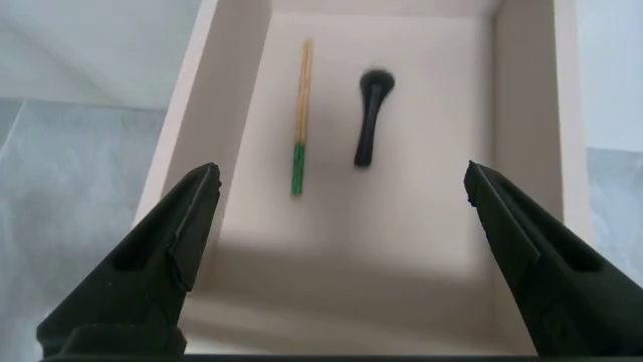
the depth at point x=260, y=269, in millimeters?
415 mm

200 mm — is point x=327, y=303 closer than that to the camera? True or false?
False

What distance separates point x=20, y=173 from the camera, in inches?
37.8 in

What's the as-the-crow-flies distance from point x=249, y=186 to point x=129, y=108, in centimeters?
54.4 cm

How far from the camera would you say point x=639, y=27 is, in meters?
0.381 m

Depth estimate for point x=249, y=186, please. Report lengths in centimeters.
44.4 cm

